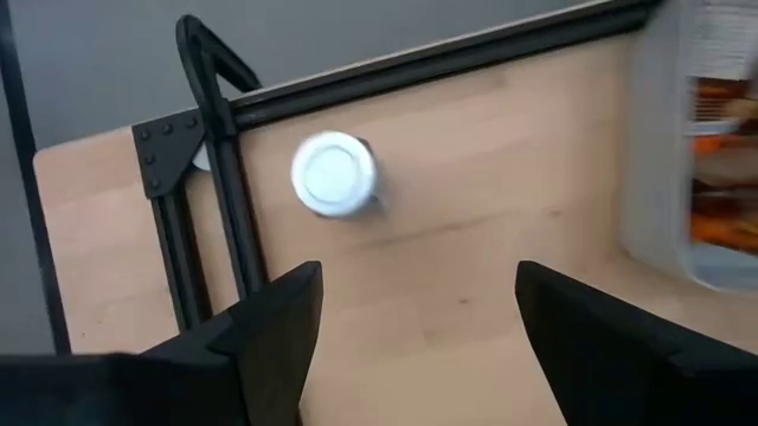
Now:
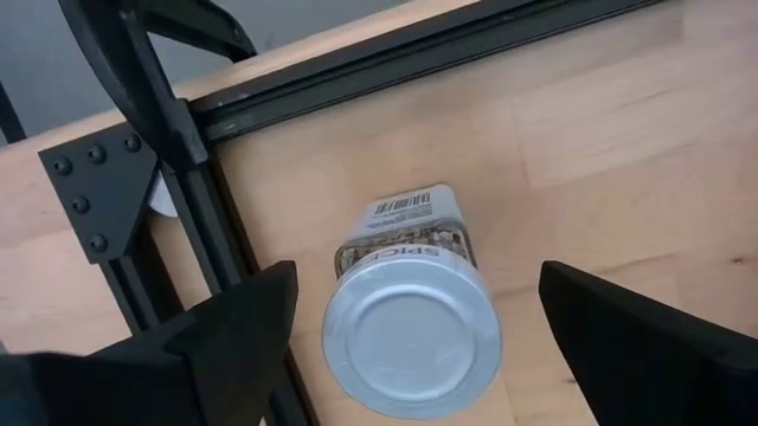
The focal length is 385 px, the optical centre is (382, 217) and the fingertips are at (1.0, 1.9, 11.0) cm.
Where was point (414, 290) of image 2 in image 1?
[336, 144]
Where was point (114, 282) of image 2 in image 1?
[157, 211]
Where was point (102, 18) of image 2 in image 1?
[194, 53]
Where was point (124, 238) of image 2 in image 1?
[172, 182]
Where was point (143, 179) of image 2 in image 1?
[193, 144]
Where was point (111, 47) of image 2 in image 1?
[197, 68]
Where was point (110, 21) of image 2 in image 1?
[198, 56]
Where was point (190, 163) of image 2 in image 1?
[224, 134]
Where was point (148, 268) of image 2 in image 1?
[182, 206]
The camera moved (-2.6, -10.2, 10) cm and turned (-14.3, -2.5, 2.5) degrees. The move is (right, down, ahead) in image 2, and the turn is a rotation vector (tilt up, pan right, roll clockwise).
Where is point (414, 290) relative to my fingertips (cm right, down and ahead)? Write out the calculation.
Same point in image 1: (336, 144)
Lens distortion: small
With the camera's turn undone = (336, 144) rotated by (14.3, 2.5, -2.5) degrees = (344, 40)
Parallax in y = 40 - 290 = -250 px
Pixels from centre = 40 - 217 = -177 px
Depth = (focal length * move down - pixels from centre * move ahead) / parallax = (385 * (-10.2) - (-177) * 10) / (-250) = (-3927 - (-1770)) / (-250) = -2157 / (-250) = 8.6 cm
Right of the camera = (x - centre x) * depth / focal length = (414 - 382) * 8.6 / 385 = 0.7 cm
Down from the camera = (y - centre y) * depth / focal length = (290 - 217) * 8.6 / 385 = 1.6 cm
Offset = (right, down, depth) - fingertips = (0.7, 1.6, 8.6) - (1.0, 1.9, 11.0) = (-0.3, -0.3, -2.4) cm
Would the fingertips close on that exact spot? maybe
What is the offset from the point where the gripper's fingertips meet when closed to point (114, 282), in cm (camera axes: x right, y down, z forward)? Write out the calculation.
Same point in image 1: (157, 211)
Lens distortion: small
With the camera's turn undone = (157, 211) rotated by (14.3, 2.5, -2.5) degrees = (170, 124)
Parallax in y = 124 - 282 = -158 px
Pixels from centre = 124 - 217 = -93 px
Depth = (focal length * move down - pixels from centre * move ahead) / parallax = (385 * (-10.2) - (-93) * 10) / (-158) = (-3927 - (-930)) / (-158) = -2997 / (-158) = 19.0 cm
Right of the camera ≈ -13.4 cm
Down from the camera ≈ 3.3 cm
Offset = (right, down, depth) - fingertips = (-13.4, 3.3, 19.0) - (1.0, 1.9, 11.0) = (-14.4, 1.4, 8.0) cm
Would the fingertips close on that exact spot? no
